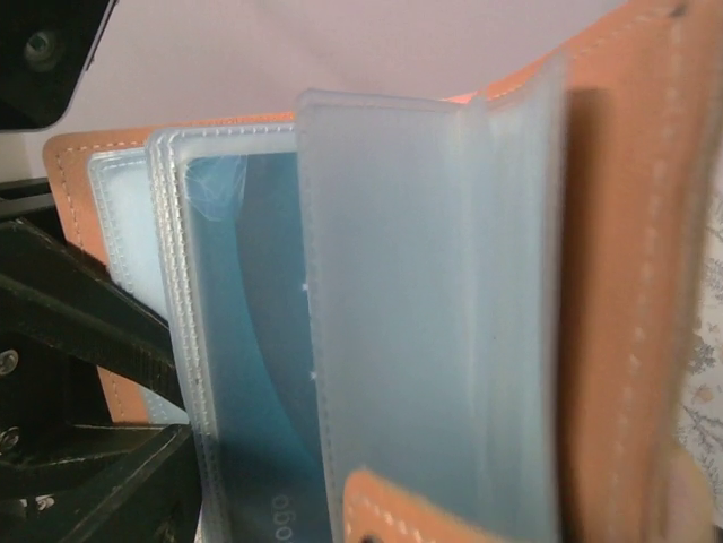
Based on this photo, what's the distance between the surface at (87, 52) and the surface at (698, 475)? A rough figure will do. 47 cm.
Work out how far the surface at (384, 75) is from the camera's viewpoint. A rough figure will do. 51 cm.
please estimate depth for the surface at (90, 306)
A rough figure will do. 10 cm.
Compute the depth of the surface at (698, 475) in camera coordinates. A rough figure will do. 38 cm.
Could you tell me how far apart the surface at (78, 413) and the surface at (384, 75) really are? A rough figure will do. 47 cm.
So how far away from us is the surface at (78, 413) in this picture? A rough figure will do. 12 cm.
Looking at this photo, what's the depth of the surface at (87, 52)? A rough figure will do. 11 cm.
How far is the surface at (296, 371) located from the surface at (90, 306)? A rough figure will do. 5 cm.
